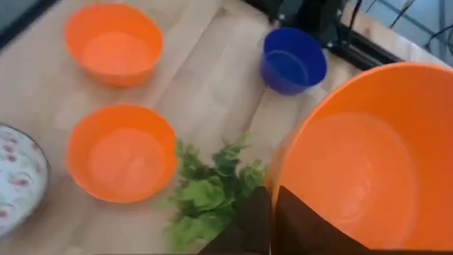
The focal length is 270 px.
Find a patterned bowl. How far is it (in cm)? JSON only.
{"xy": [13, 162], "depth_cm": 28.9}
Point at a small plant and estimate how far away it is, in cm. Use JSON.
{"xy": [216, 186], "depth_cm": 21.2}
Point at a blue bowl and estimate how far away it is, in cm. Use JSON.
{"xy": [294, 62], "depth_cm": 49.4}
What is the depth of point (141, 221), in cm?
32.4
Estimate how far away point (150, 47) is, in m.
0.396
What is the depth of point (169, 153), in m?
0.347
